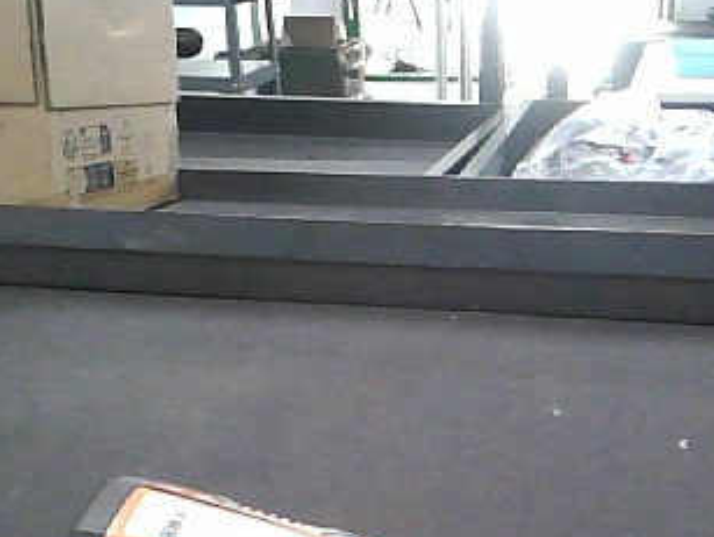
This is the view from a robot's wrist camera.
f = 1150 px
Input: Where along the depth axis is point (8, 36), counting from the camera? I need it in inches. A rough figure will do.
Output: It's roughly 42 in from the lens.
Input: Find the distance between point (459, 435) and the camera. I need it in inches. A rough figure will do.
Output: Roughly 30 in from the viewpoint.
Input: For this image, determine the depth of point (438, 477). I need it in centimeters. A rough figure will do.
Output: The depth is 72 cm.
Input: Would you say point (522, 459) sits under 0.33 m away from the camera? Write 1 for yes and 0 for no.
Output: 0
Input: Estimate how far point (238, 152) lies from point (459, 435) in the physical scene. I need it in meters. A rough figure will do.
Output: 1.15 m
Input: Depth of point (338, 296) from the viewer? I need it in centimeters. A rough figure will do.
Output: It's about 102 cm away.
